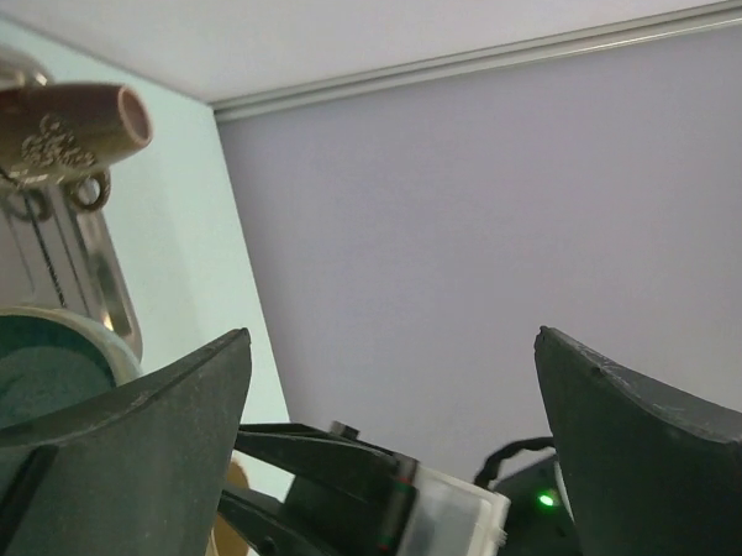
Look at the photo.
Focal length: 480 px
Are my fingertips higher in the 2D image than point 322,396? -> Yes.
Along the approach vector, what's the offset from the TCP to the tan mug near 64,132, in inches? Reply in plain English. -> In the pointing direction, the distance still to close between the jaws and the tan mug near 64,132 is 7.6 inches.
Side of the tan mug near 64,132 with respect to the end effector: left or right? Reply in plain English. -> To bring the tool in line with the tan mug near 64,132, nudge it left.
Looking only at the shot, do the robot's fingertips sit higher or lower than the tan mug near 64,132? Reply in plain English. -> In the shot, the robot's fingertips appear lower than the tan mug near 64,132.
